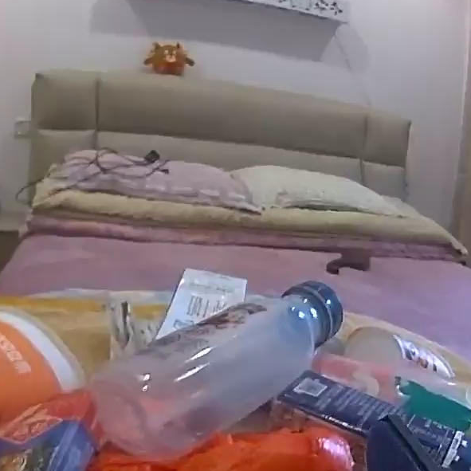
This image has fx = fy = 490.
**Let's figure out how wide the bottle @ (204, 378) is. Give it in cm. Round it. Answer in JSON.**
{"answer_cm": 5}

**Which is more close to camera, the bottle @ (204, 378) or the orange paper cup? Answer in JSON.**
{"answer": "bottle"}

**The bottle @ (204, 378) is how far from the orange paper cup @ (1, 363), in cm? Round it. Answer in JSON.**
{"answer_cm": 12}

